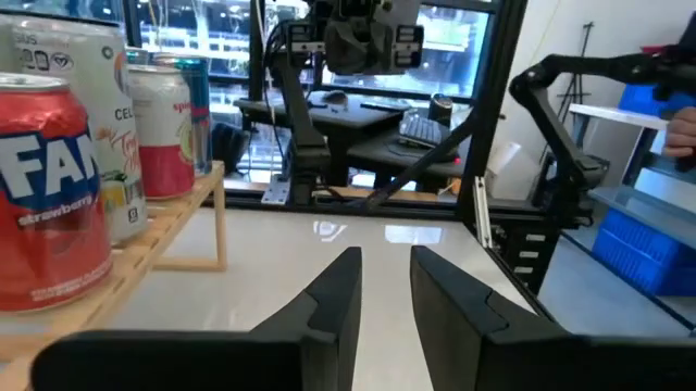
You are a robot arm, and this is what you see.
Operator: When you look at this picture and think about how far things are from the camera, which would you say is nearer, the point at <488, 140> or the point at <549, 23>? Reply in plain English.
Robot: It looks like the point at <488, 140> is nearer.
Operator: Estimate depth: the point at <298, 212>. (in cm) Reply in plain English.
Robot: Roughly 74.4 centimetres.
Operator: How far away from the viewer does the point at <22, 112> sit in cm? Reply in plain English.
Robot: Around 16.1 centimetres.
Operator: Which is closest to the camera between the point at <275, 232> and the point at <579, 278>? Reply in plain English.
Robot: The point at <275, 232> is in front.
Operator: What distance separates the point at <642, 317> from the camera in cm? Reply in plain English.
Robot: Maybe 188.3 centimetres.
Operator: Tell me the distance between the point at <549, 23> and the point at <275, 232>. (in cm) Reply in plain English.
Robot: Just about 350.7 centimetres.
